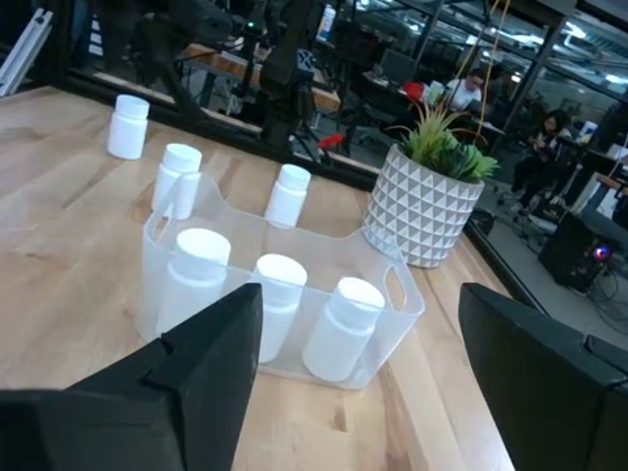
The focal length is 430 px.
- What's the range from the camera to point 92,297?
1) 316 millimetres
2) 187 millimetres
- 1) 316 millimetres
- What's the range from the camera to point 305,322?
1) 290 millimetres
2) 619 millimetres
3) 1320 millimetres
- 1) 290 millimetres
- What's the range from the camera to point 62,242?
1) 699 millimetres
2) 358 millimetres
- 2) 358 millimetres
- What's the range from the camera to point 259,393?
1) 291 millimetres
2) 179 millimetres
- 1) 291 millimetres
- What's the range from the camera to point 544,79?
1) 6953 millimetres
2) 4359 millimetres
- 2) 4359 millimetres
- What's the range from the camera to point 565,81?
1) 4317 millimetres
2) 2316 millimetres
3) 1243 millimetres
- 1) 4317 millimetres
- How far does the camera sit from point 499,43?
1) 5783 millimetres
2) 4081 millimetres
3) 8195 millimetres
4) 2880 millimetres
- 2) 4081 millimetres
